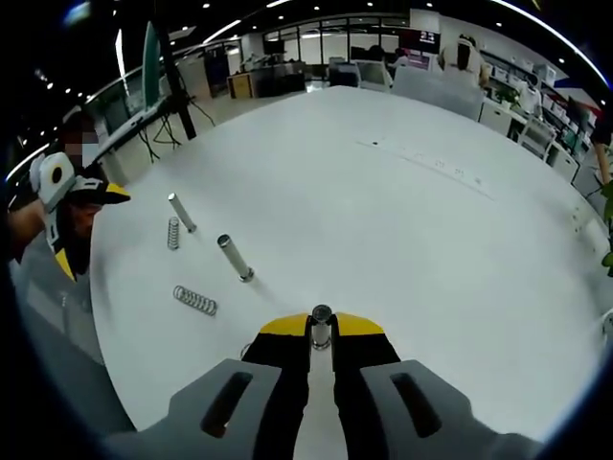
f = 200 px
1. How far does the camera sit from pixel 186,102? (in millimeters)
486 mm
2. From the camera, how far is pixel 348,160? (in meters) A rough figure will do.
0.33 m
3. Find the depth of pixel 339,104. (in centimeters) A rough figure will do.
60 cm
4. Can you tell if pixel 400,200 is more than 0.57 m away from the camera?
no
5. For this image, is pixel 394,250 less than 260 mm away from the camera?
yes
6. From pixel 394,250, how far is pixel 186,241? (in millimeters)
254 mm
